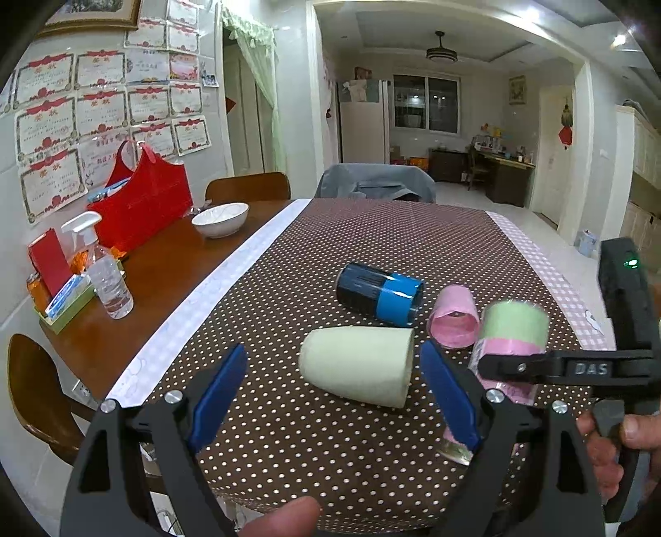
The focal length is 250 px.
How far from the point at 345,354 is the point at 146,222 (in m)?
0.832

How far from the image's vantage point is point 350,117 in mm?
3261

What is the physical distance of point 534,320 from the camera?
163 mm

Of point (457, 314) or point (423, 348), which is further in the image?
point (457, 314)

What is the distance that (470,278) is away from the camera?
0.419 meters

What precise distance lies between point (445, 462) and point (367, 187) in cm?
101.6

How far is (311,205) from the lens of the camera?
811mm

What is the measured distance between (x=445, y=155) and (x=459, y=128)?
31.65 inches

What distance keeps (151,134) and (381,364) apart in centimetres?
124.8

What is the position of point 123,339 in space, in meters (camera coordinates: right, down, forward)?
(-0.360, 0.109, 0.319)

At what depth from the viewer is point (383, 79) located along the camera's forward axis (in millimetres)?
3682

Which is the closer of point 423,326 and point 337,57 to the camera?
point 423,326

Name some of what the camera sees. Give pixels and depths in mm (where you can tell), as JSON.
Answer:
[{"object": "table", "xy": [331, 434], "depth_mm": 212}, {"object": "paper cup", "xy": [357, 366], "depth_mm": 211}, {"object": "small cup", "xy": [452, 318], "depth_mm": 292}, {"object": "bowl", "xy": [221, 219]}, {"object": "taped cup", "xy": [378, 295], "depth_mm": 313}, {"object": "bag", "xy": [143, 203], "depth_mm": 652}]

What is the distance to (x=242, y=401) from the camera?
0.808 feet

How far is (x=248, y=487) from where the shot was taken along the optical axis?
0.162 metres

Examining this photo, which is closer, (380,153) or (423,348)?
(423,348)

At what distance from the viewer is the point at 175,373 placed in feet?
0.895

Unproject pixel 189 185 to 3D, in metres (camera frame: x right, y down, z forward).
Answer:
(-0.754, -0.478, 1.136)
